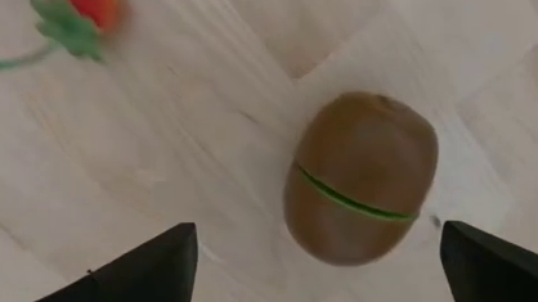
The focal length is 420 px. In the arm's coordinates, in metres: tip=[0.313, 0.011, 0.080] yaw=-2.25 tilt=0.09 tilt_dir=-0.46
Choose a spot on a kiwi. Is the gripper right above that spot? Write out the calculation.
Kiwi: at (361, 176)
Going straight down, the gripper lands at: (311, 180)
Gap right in the image ~ 0.018 m
Gap up in the image ~ 0.003 m
Image right, in the arm's axes = (cos(yaw), sin(yaw)) = (cos(-2.25), sin(-2.25)) = (-0.628, -0.778)
Image up, in the arm's axes = (-sin(yaw), cos(yaw)) = (0.778, -0.628)
Move = gap right * image right + gap up * image up = 0.018 * (-0.628, -0.778) + 0.003 * (0.778, -0.628) = (-0.009, -0.016) m
Target = tip + move = (0.313, 0.011) + (-0.009, -0.016) = (0.304, -0.005) m
Length of the move = sqrt((-0.009)**2 + (-0.016)**2) = 0.018 m
Lined up (within 0.02 m)? 0.018 < 0.02, so yes
